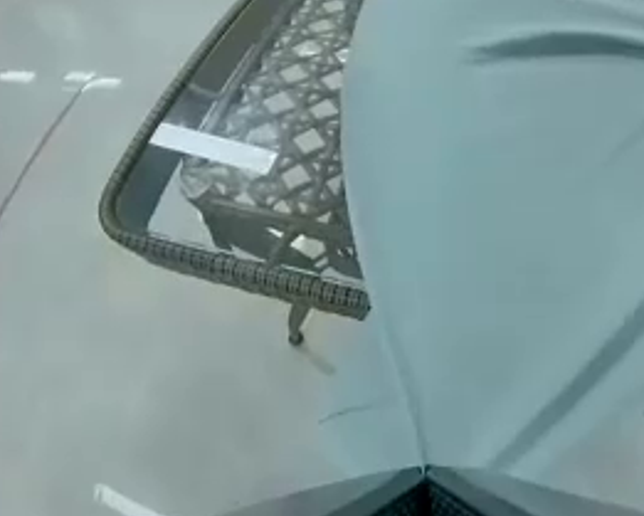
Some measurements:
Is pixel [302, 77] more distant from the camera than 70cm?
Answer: nope
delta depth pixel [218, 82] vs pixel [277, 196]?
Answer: 5.5cm
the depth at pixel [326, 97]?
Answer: 35.8cm
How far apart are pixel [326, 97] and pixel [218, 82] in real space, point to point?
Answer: 11.4cm
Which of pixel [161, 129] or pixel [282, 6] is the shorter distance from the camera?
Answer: pixel [161, 129]
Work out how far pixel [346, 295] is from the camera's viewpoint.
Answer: 28.1cm
